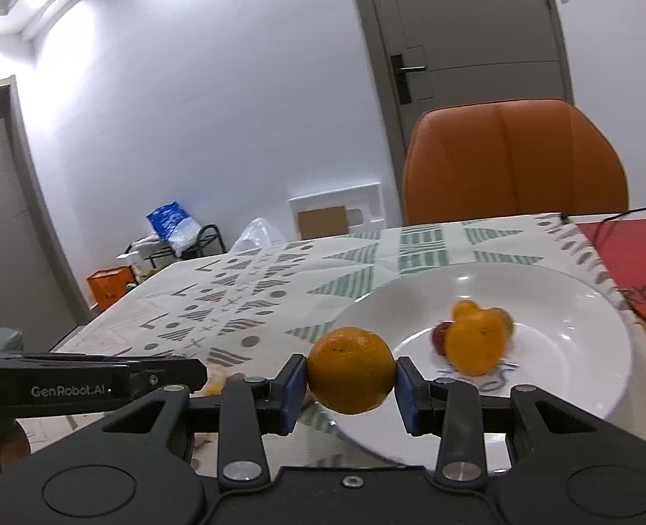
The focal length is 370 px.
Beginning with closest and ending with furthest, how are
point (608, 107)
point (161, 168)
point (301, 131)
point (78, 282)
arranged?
point (608, 107), point (301, 131), point (161, 168), point (78, 282)

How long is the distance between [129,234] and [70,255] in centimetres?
65.9

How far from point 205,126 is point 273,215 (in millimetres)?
606

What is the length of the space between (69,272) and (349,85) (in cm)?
233.4

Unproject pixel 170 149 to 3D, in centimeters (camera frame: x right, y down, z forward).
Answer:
(-86.4, -63.6, 192.1)

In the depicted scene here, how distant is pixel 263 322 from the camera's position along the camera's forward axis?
0.365m

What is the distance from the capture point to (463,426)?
0.069 metres

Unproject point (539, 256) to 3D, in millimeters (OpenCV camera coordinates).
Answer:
(229, -7, 349)

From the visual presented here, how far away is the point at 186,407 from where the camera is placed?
3.22 inches

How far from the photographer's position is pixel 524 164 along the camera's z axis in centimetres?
67.5

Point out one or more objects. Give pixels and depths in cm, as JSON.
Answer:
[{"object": "plate", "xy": [592, 394], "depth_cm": 16.0}]

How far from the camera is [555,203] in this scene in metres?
0.658

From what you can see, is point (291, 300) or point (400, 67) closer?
point (291, 300)

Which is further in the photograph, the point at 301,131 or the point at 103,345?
the point at 301,131

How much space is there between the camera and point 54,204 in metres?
2.238

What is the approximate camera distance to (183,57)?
5.496ft

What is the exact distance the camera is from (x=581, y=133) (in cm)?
59.7

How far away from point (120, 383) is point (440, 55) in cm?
167.6
